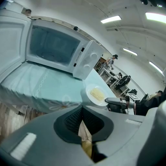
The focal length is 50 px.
Camera-to-point (88, 41) range?
[A] 8.4 inches
[B] 4.2 inches
A
Camera-to-point (68, 87) range?
[A] 15.1 inches
[B] 9.8 inches
[C] 4.1 inches
[D] 6.3 inches
B
Camera-to-point (111, 55) range?
[A] 157.0 inches
[B] 298.2 inches
A
